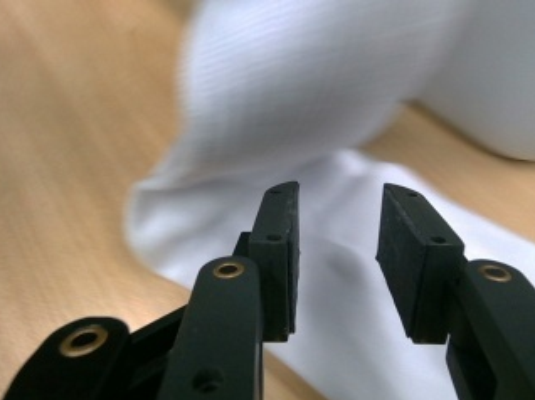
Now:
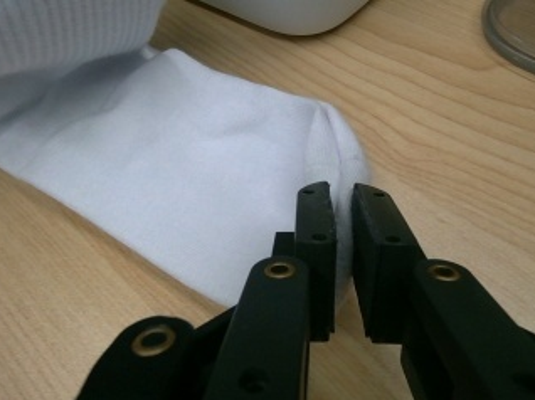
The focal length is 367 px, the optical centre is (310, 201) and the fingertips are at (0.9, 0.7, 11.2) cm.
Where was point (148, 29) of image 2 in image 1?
[366, 129]
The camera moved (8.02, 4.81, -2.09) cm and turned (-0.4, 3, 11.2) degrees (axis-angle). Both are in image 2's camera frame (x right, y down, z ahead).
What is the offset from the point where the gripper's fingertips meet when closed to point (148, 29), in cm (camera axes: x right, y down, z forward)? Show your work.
In image 1: (366, 129)
Lens distortion: small
Corrected for the turn = (366, 129) rotated by (0.4, -3, -11.2) degrees = (331, 119)
Disparity in x = 331 - 148 = 183 px
Pixels from centre = 331 - 310 = 21 px
Depth = (focal length * move right - pixels from centre * move ahead) / disparity = (367 * 8.02 - 21 * (-2.09)) / 183 = (2943.34 - (-43.89)) / 183 = 2987.23 / 183 = 16.3 cm
Right of the camera = (x - centre x) * depth / focal length = (148 - 310) * 16.3 / 367 = -7.2 cm
Down from the camera = (y - centre y) * depth / focal length = (29 - 201) * 16.3 / 367 = -7.6 cm
Offset = (right, down, depth) - fingertips = (-7.2, -7.6, 16.3) - (0.9, 0.7, 11.2) = (-8.1, -8.3, 5.1) cm
Is that point where the fingertips would close? no
